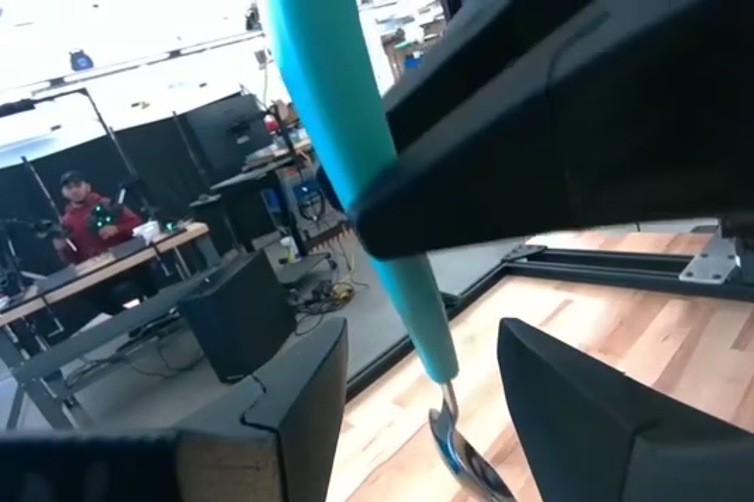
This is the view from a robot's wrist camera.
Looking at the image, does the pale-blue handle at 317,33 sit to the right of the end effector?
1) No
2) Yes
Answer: 1)
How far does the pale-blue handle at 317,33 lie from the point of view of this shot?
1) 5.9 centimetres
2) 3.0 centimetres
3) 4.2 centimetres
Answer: 1)
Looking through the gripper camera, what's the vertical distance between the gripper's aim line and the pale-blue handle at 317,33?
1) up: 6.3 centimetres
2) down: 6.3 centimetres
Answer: 1)
